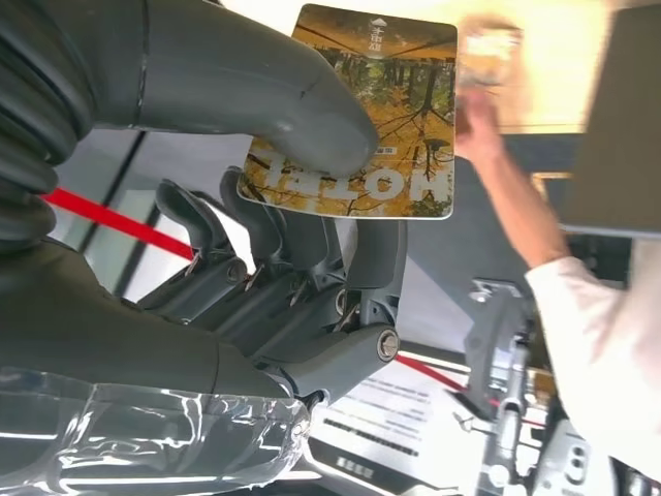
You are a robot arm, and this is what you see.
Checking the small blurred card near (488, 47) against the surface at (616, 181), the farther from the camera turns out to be the small blurred card near (488, 47).
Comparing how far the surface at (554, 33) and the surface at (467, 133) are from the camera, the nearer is the surface at (554, 33).
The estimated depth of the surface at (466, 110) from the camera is 46.8 cm.
